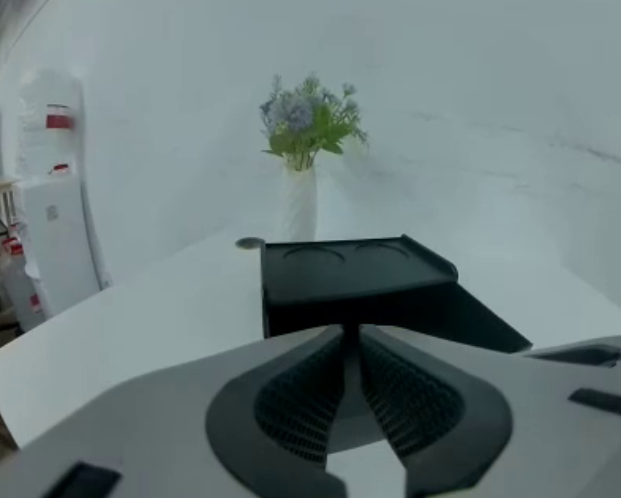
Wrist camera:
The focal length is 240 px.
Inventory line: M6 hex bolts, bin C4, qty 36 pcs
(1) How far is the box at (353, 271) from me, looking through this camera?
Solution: Close to 29.3 centimeters.
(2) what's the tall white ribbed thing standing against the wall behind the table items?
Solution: It's a vase.
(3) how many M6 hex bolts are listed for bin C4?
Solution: Bin C4 lists 36 pcs of M6 hex bolts.
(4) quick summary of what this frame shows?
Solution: A wrist-camera view of a dark two-finger gripper over a white surface, with a black box-like object ahead and a white vase of flowers behind it.
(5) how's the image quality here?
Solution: Soft and slightly blurry, evenly lit
